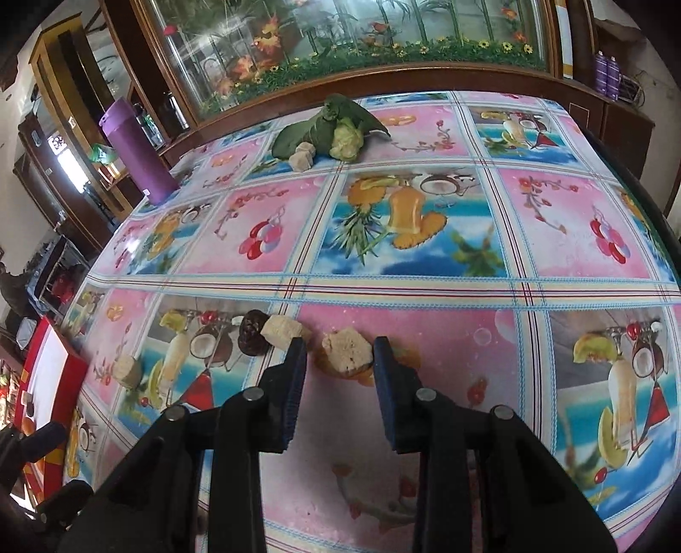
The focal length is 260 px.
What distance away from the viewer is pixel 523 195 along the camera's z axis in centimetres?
16.5

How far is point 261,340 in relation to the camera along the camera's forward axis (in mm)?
135

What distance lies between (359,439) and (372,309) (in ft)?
0.23

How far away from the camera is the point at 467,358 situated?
0.11 m

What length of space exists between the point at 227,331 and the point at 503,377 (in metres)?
0.16

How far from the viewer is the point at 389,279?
0.497ft

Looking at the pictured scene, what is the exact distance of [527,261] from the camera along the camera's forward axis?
131 mm

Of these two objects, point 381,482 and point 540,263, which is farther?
point 540,263

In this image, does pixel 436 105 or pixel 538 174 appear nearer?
pixel 538 174

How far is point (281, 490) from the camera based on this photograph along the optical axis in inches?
3.67

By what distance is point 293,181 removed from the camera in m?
0.26

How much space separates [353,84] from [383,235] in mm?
1018

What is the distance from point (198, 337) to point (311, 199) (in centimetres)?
14.9

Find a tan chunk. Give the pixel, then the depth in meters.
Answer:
(346, 351), 0.125 meters

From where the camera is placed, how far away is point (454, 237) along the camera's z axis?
6.24 inches

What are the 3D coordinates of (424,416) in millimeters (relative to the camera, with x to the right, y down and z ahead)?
(27, 42, 70)

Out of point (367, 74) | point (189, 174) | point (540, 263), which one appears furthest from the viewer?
point (367, 74)

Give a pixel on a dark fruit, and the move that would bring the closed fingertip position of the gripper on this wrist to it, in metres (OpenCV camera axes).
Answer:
(252, 332), offset (-0.047, -0.008, 0.005)

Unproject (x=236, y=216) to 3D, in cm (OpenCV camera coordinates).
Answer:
(-10.3, -6.5, 24.7)
